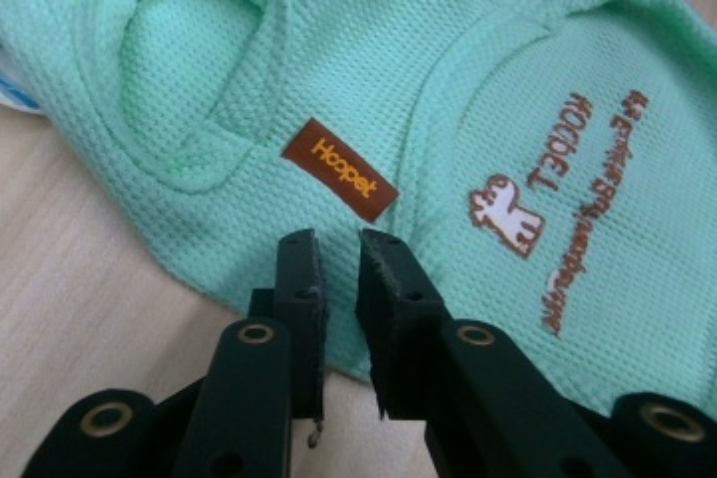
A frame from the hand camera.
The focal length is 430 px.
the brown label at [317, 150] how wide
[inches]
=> approximately 0.4in
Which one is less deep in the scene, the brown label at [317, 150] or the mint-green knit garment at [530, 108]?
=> the brown label
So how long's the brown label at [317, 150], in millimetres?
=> approximately 26mm
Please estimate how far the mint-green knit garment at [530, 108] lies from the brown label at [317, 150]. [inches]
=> approximately 3.0in
